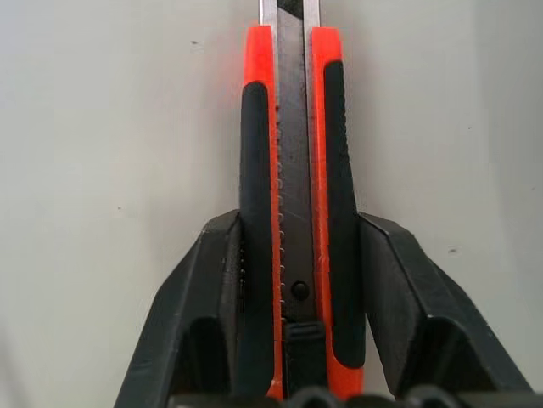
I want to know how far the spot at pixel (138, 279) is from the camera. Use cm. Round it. Roughly 10 centimetres from the viewpoint.
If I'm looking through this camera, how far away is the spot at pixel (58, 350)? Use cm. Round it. That's 10 centimetres.
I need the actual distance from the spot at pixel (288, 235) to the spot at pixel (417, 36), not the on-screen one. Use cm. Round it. Close to 8 centimetres.
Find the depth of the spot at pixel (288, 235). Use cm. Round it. I'd estimate 9 centimetres.
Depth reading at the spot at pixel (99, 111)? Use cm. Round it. 11 centimetres.
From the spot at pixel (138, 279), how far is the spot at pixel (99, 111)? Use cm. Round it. Best guess: 5 centimetres.
